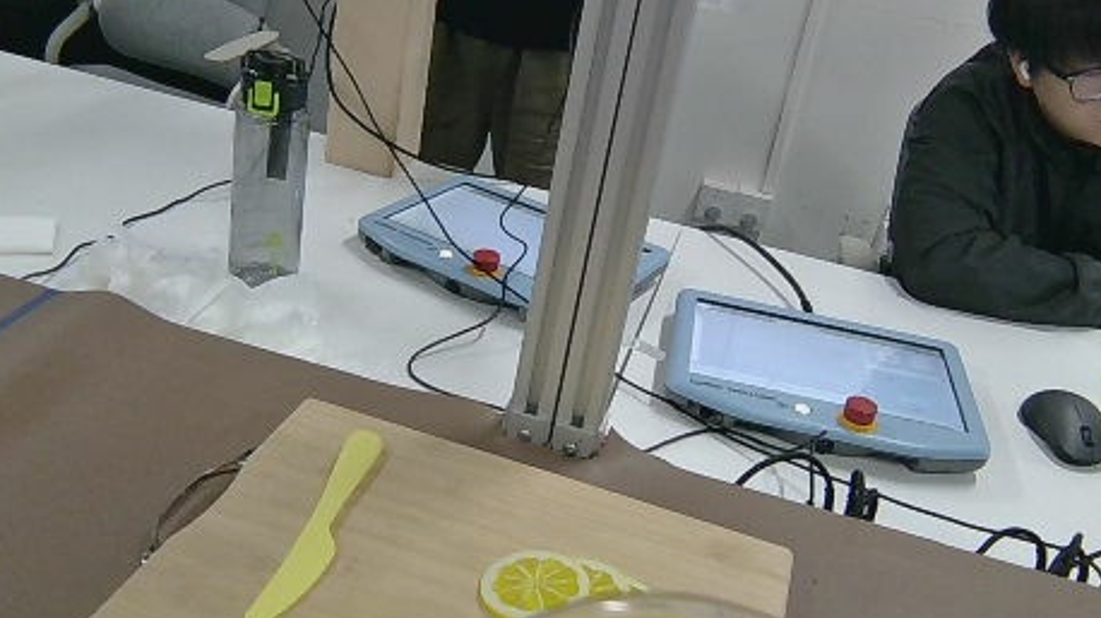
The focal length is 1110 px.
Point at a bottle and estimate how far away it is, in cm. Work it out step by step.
Location: (270, 94)
Edge pixels: (267, 280), (271, 51)
Apparent size = sqrt((271 - 267)^2 + (280 - 51)^2) = 229 px
Actual size: about 22.4 cm
Depth = focal length * actual size / apparent size = 1110 * 22.4 / 229 = 108.6 cm
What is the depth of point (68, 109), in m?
1.445
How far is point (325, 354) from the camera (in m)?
0.992
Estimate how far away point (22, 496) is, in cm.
63.7
